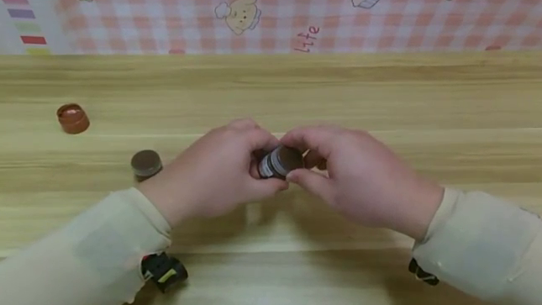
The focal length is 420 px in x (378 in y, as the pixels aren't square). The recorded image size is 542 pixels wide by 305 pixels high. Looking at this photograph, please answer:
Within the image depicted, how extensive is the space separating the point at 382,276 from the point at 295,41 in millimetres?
388

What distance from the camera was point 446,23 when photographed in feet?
2.014

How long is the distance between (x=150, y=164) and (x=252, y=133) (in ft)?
0.500

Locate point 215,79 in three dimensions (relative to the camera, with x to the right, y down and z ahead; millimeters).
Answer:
(-84, -122, 623)

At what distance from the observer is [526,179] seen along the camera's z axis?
19.62 inches

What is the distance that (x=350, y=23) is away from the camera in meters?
0.609

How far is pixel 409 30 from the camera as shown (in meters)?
0.626

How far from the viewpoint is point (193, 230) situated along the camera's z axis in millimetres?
477

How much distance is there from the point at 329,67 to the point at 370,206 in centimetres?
35.4

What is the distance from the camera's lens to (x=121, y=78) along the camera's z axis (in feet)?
2.046

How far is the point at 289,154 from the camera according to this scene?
1.386ft

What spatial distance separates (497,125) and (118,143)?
19.84 inches

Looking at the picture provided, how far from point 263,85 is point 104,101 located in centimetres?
22.9

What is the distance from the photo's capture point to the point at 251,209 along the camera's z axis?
49.4 cm

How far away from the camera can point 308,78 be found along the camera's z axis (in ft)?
2.060

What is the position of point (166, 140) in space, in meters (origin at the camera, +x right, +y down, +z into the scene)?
(-0.137, -0.018, 0.552)

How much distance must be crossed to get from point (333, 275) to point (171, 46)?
43.4 cm

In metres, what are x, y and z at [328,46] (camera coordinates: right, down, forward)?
(0.092, -0.186, 0.647)
